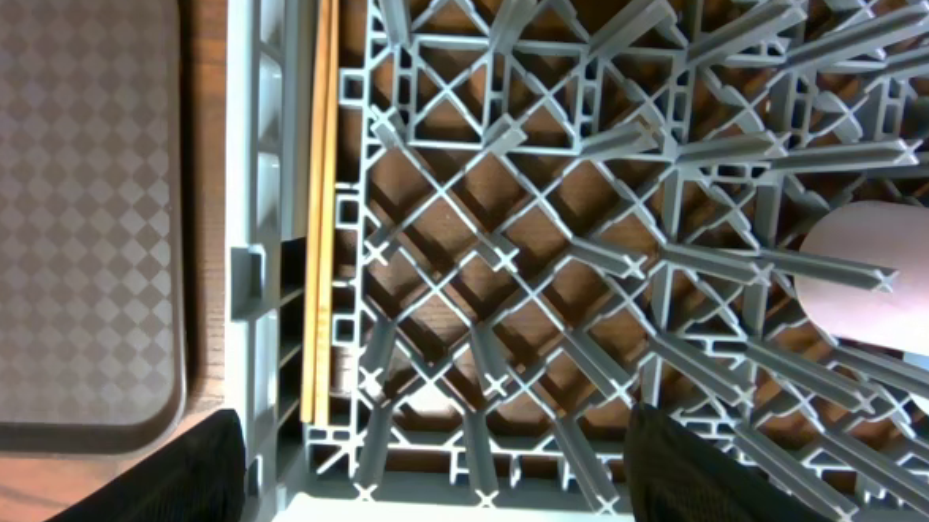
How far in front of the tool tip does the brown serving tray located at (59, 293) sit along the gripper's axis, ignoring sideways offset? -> Estimated 19.4 cm.
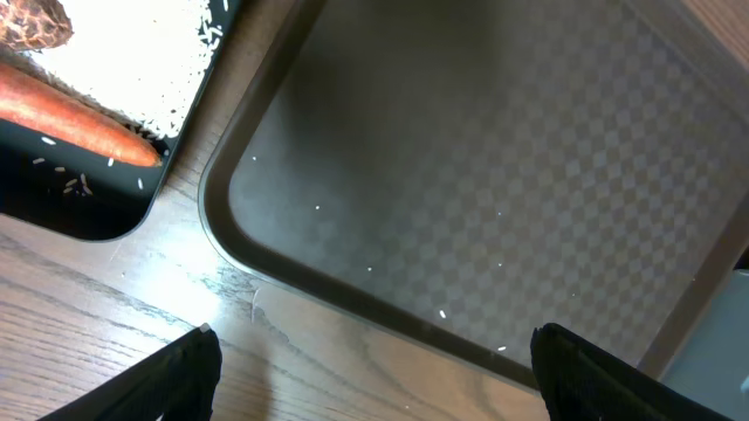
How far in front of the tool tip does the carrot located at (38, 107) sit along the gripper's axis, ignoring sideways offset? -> Estimated 11.3 cm.
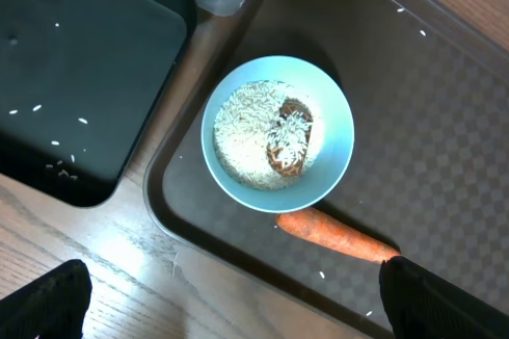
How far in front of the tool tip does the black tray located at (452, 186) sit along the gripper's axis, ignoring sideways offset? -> Estimated 21.4 cm.
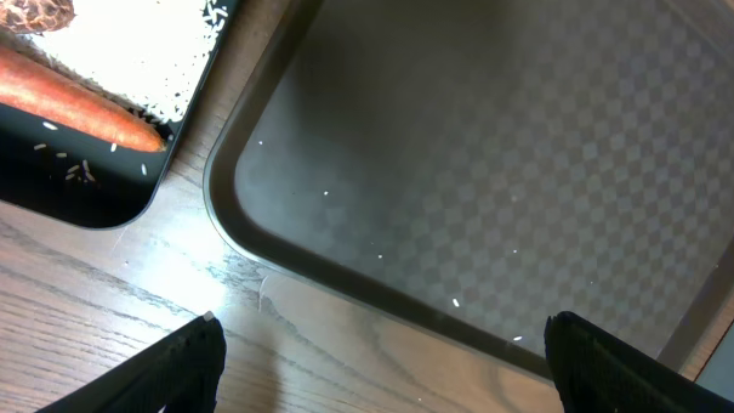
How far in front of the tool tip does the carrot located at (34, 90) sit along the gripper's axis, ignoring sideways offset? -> Estimated 11.4 cm.
